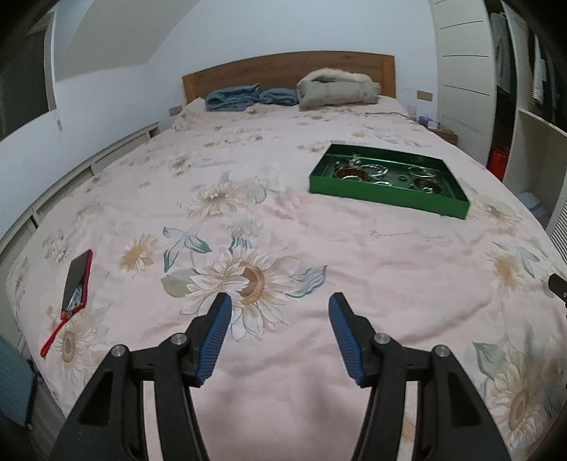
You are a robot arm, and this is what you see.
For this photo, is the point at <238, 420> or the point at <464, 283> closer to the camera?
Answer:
The point at <238, 420>
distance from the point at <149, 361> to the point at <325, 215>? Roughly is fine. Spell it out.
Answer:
Thirty centimetres
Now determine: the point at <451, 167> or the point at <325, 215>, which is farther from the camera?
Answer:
The point at <451, 167>
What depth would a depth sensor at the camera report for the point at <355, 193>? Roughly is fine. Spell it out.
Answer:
Thirty-five centimetres
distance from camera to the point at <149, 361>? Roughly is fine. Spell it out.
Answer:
Six centimetres
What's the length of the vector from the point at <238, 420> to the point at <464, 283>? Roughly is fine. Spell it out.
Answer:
Twenty-eight centimetres
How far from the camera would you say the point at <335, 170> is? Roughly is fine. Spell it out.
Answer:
Forty-five centimetres
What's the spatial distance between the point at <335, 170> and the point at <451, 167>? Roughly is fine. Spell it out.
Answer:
Thirty-six centimetres
